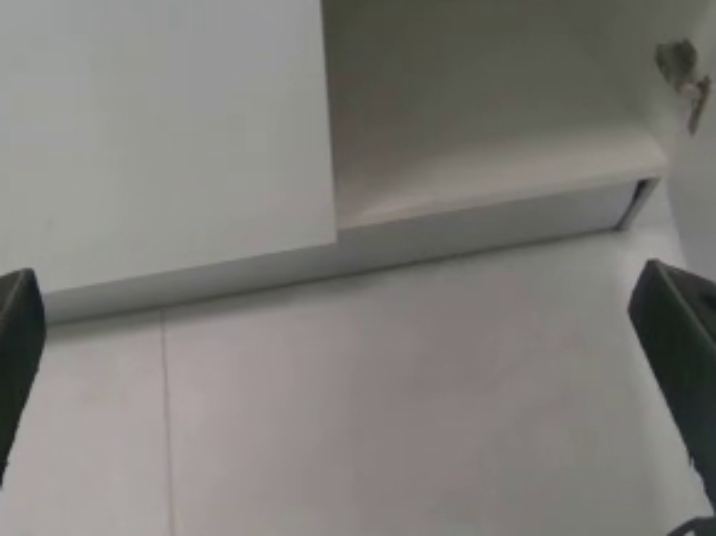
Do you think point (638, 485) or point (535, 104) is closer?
point (638, 485)

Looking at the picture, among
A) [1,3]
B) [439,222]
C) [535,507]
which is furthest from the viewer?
[439,222]

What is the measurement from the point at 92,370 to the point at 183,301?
0.13 meters

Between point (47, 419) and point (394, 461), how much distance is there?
1.213 feet

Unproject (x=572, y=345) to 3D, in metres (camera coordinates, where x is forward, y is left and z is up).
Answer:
(0.891, -0.229, -0.086)

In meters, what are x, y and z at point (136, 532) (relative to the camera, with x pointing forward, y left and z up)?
(0.743, 0.211, -0.254)

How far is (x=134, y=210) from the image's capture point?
2.516 ft

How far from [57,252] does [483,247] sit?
48.5 cm

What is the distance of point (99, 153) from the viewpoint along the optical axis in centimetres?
71.3

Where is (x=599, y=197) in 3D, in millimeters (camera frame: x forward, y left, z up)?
(968, -276, 78)

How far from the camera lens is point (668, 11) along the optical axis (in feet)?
2.79

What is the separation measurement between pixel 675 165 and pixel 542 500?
1.263 ft

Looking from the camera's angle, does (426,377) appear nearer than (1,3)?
No

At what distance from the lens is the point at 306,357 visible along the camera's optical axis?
2.894 ft

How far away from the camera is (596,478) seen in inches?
30.72

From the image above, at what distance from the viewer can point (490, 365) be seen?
2.867ft

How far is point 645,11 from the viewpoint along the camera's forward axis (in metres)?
0.89

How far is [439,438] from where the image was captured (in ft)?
2.66

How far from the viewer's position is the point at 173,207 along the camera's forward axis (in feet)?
2.54

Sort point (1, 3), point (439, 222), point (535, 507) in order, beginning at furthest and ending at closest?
point (439, 222) → point (535, 507) → point (1, 3)

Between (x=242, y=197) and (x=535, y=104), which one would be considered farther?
(x=535, y=104)

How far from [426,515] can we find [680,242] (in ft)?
1.37

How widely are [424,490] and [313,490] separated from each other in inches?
4.19
